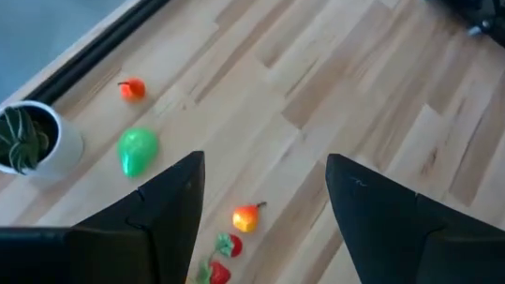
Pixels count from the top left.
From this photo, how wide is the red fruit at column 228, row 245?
33 mm
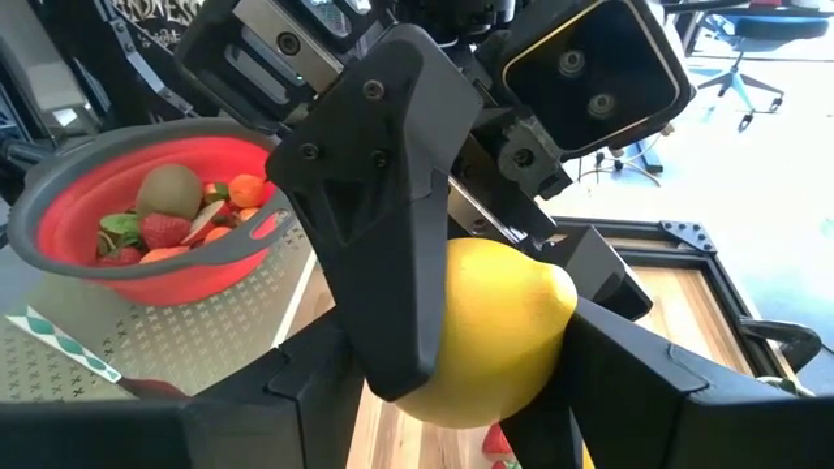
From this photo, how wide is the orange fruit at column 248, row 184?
31 mm
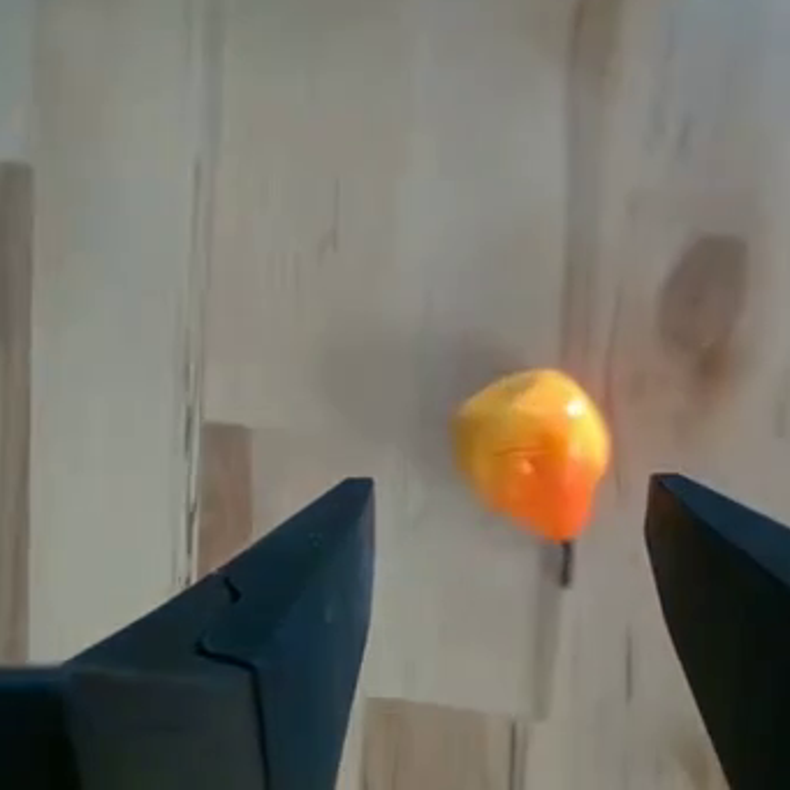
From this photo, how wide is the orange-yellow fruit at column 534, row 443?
32 mm
